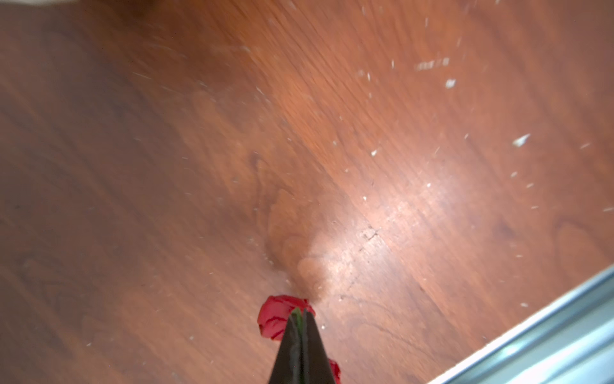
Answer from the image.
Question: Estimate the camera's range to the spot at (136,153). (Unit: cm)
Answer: 15.0 centimeters

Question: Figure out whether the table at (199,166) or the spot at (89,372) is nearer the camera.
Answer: the table at (199,166)

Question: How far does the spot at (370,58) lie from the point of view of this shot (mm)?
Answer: 134 millimeters

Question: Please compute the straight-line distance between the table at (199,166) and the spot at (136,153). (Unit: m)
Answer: 0.045 meters

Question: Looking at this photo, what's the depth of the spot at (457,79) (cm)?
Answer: 13.3 centimeters

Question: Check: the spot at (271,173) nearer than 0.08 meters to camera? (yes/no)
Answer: no

